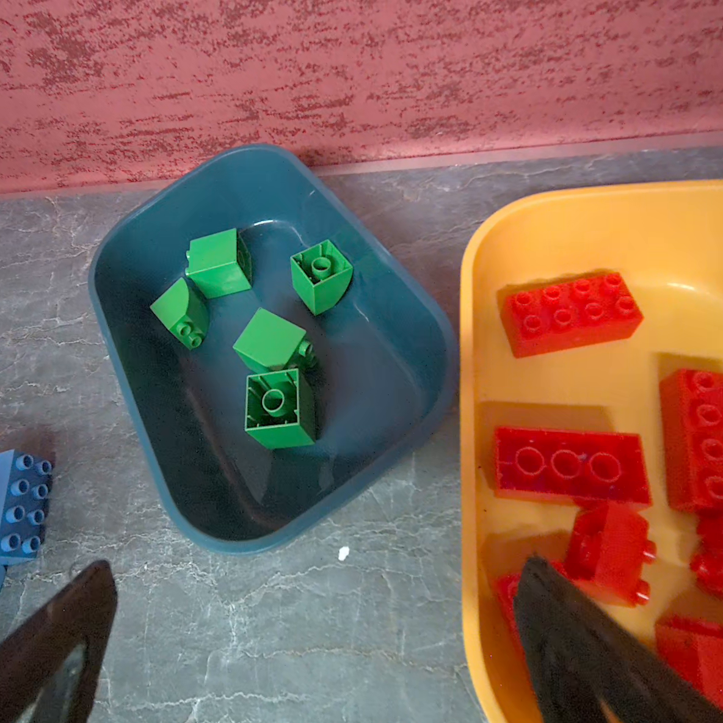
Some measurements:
L/R offset to the dark teal tub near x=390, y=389 from the tips? right 2.1 in
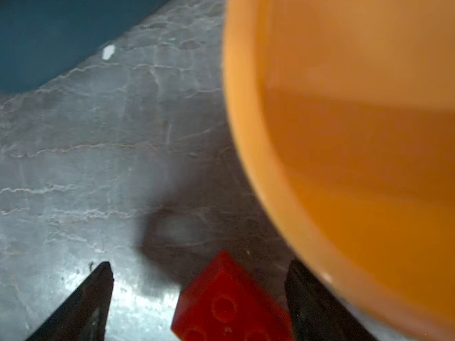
L/R offset to the small red brick near x=226, y=312 from the tips? right 0.5 in
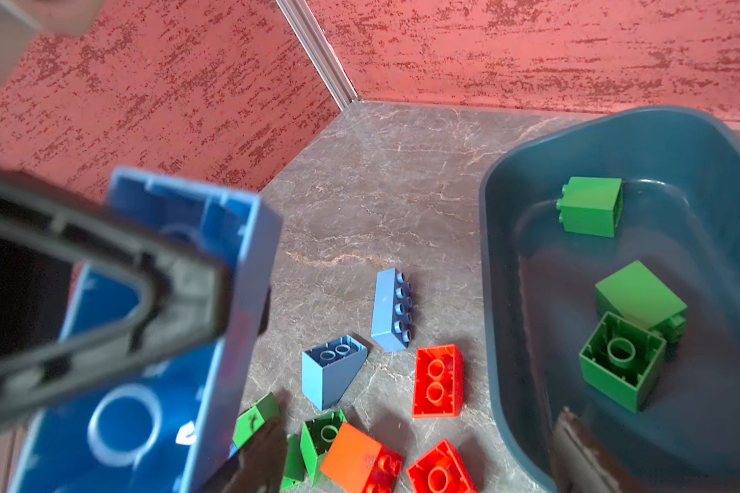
L/R offset to the blue brick near x=142, y=423 from the tips? left 2.2 in
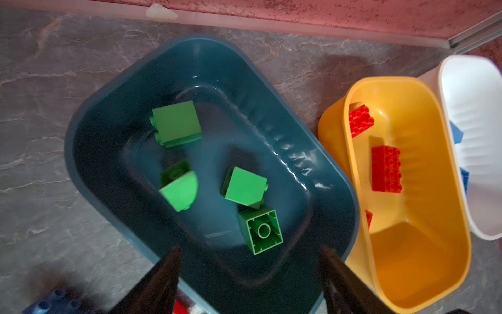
L/R offset to the dark teal oblong plastic tub near x=89, y=152 from the tips? left 4.7 in
